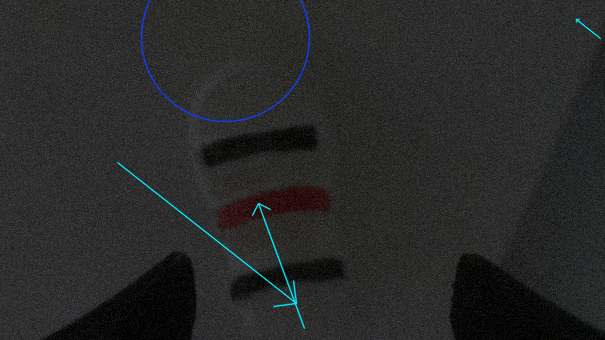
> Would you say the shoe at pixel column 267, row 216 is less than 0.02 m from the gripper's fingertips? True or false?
false
